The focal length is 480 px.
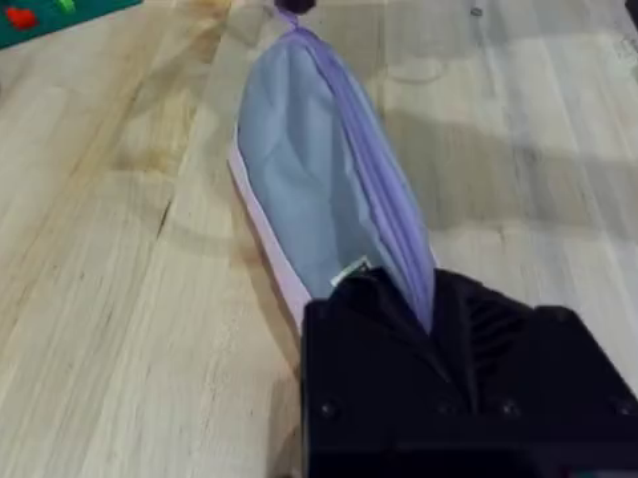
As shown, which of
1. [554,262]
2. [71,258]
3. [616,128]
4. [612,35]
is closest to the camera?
[71,258]

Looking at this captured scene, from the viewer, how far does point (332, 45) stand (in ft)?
1.348

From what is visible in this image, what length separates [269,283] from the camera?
27.4cm

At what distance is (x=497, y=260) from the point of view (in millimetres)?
303

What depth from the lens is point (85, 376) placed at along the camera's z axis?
0.758ft

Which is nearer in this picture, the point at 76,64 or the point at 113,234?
the point at 113,234

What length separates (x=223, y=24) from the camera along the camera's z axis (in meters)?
0.411

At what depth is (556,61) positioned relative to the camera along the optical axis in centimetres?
43.6

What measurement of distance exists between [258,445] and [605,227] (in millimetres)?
263

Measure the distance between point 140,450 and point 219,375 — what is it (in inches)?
1.93

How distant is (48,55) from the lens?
1.190ft

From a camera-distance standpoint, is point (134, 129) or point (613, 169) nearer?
point (134, 129)

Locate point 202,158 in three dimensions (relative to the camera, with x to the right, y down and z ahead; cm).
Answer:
(-7.8, -5.4, 32.1)

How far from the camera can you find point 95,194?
11.57 inches

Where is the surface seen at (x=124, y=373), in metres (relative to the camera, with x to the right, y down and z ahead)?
(-0.097, 0.067, 0.234)

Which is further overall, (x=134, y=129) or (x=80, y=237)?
(x=134, y=129)

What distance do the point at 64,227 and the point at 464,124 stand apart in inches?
11.34

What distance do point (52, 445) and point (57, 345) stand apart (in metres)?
0.049

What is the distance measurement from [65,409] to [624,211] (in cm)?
36.1

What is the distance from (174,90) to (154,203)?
10.7cm

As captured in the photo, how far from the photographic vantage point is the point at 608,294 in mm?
300

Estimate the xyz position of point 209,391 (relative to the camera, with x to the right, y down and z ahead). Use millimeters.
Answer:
(-54, 75, 235)

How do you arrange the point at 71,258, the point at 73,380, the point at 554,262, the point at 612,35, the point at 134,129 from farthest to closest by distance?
1. the point at 612,35
2. the point at 134,129
3. the point at 554,262
4. the point at 71,258
5. the point at 73,380
